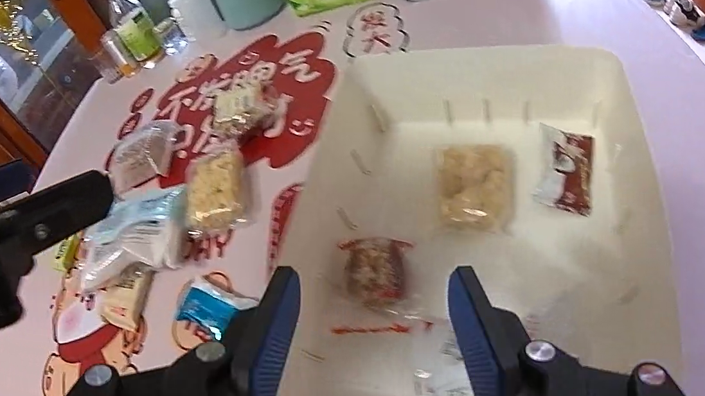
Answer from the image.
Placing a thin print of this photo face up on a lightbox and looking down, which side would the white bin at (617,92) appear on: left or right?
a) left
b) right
b) right
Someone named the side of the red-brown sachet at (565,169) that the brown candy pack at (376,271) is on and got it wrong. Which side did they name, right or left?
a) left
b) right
b) right
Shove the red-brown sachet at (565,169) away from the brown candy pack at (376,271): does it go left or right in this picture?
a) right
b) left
a) right
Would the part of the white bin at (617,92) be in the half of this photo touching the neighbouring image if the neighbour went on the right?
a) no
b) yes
b) yes
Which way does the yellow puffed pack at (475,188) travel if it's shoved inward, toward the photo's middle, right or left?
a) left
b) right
a) left
